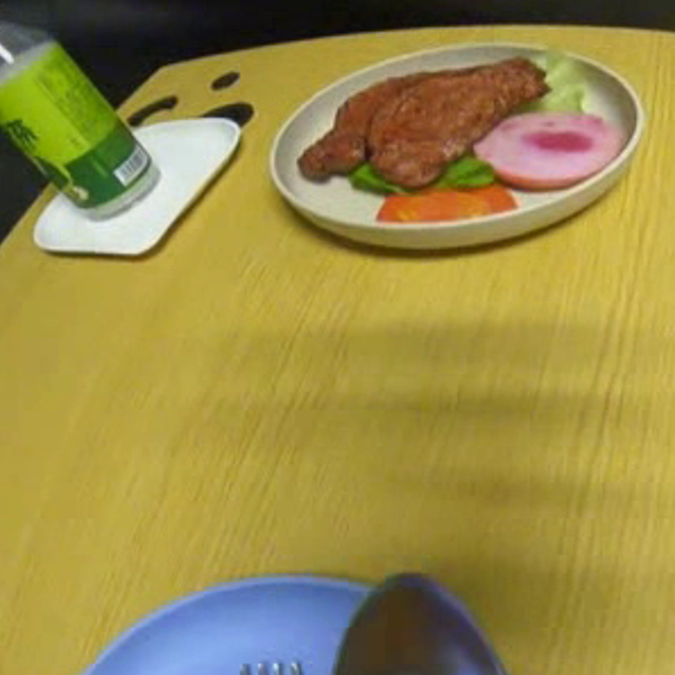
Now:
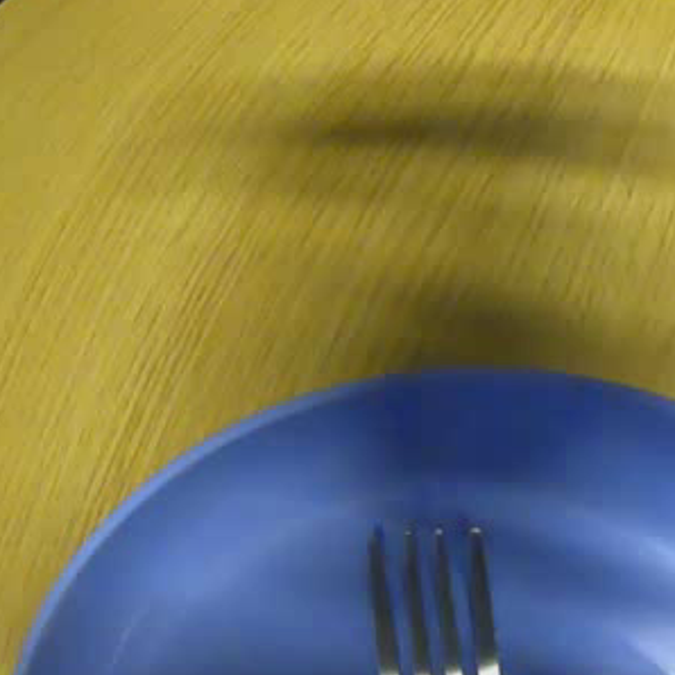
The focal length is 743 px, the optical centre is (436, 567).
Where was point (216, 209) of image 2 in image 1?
[144, 479]
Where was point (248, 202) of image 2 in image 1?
[162, 475]
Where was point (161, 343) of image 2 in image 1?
[119, 568]
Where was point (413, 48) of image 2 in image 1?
[255, 349]
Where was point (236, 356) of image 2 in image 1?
[162, 576]
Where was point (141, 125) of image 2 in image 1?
[93, 413]
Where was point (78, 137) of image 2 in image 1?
[53, 418]
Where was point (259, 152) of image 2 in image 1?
[166, 438]
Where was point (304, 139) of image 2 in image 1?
[192, 427]
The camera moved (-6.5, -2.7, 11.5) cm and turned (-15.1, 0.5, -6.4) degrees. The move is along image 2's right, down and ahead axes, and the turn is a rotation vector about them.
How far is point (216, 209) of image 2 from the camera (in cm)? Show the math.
Same point in image 1: (144, 479)
Lens distortion: too large to triangulate
Estimated depth ~ 18.2 cm
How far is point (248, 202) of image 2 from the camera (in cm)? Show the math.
Same point in image 1: (162, 475)
Lens distortion: too large to triangulate
Estimated depth ~ 18.0 cm
